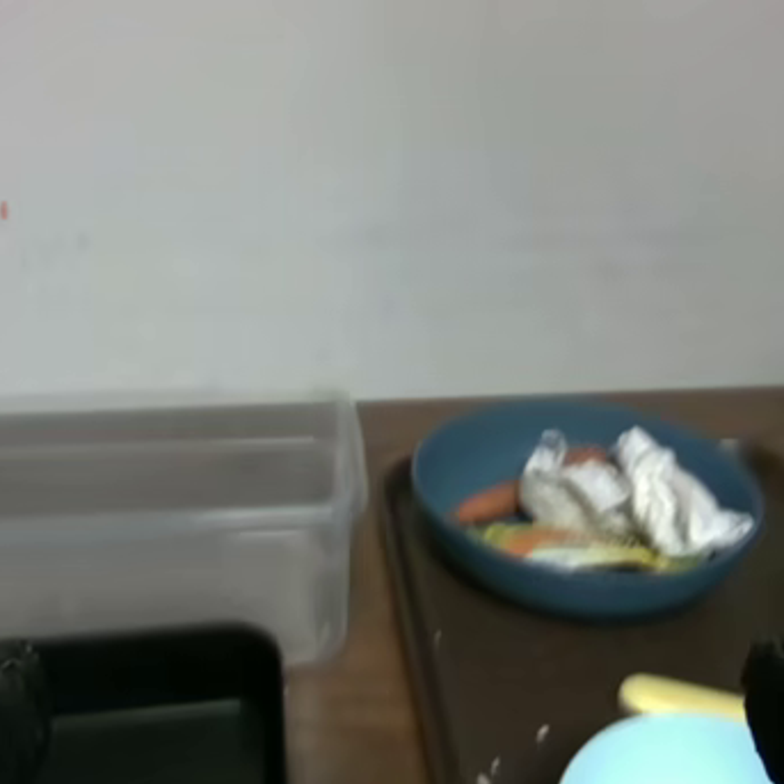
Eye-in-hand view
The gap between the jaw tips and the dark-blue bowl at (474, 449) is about 42.0 centimetres.
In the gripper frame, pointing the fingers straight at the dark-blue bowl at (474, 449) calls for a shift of 5.6 centimetres right and 17.5 centimetres down.
